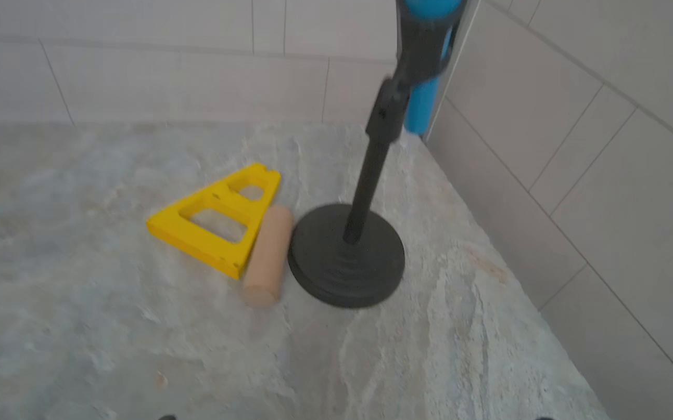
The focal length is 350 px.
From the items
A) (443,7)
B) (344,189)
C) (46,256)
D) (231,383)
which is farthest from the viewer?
(344,189)

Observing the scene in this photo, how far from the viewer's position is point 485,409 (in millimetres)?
266

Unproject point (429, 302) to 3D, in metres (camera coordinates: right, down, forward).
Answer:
(0.091, 0.085, 0.331)

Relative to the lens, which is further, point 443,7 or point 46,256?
point 46,256

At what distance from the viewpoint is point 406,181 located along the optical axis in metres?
0.46

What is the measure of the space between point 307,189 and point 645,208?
32.6 cm

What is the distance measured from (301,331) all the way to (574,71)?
13.71 inches

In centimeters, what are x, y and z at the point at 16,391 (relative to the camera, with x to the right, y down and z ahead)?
(-21.1, 11.3, 23.6)

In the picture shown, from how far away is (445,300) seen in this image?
33.6cm

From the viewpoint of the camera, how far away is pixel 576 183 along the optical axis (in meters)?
0.34

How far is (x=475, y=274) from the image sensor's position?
14.37 inches

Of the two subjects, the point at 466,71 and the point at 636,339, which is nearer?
the point at 636,339

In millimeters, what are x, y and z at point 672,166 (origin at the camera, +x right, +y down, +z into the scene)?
(269, -32, 268)

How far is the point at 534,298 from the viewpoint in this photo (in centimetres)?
38.7

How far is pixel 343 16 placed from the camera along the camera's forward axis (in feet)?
1.43

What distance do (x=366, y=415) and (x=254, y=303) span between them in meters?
0.12

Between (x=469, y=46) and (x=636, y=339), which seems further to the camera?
(x=469, y=46)

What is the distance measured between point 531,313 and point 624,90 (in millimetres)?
207

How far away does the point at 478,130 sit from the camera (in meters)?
0.46

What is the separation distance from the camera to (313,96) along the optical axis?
48.9 centimetres

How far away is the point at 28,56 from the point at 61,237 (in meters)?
0.18

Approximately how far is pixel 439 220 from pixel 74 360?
1.181 ft

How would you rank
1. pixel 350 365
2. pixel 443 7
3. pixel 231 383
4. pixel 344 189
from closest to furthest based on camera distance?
pixel 443 7
pixel 231 383
pixel 350 365
pixel 344 189
